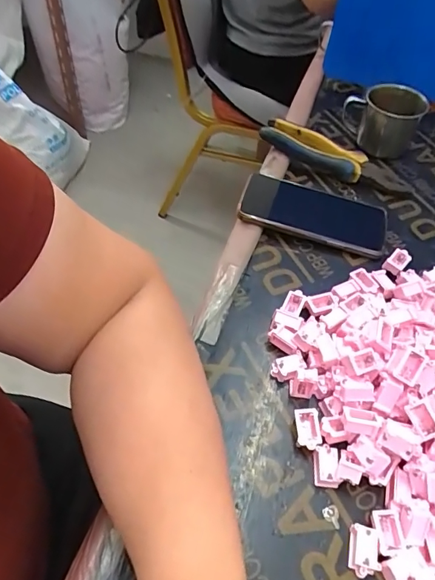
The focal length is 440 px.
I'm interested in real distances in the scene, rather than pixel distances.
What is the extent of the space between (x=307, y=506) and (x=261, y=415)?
7.4 centimetres

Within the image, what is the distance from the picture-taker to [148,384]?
294mm

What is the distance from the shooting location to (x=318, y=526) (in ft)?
1.024

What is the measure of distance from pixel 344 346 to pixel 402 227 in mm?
203

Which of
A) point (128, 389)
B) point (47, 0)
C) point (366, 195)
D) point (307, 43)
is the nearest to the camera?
point (128, 389)

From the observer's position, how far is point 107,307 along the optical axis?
311 millimetres

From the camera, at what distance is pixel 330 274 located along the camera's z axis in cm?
45.2

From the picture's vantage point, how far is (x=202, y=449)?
10.97 inches

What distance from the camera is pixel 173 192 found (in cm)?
139.6

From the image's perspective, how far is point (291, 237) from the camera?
471 mm

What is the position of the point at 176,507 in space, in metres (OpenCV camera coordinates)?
(-0.024, 0.126, 0.253)

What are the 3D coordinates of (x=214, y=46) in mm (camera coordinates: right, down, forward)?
(-7, -594, 1062)

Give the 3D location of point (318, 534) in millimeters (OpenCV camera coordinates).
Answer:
(72, 173, 309)

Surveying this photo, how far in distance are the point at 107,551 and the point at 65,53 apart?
1.536 metres

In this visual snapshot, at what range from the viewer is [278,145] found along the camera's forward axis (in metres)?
0.548

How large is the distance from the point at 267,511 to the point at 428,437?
12.8 centimetres

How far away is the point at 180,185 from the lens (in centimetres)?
136.3

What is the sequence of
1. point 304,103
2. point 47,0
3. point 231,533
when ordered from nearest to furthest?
1. point 231,533
2. point 304,103
3. point 47,0

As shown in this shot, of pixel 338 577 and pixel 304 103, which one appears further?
pixel 304 103

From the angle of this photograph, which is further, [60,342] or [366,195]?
[366,195]

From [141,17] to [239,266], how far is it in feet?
3.266

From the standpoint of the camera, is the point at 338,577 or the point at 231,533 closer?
the point at 231,533

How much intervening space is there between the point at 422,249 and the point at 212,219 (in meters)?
0.976
